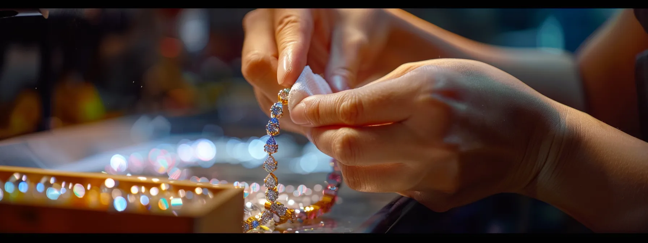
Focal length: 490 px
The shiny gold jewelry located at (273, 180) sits 241 millimeters from the camera.
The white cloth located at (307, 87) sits 230 millimeters from the camera.
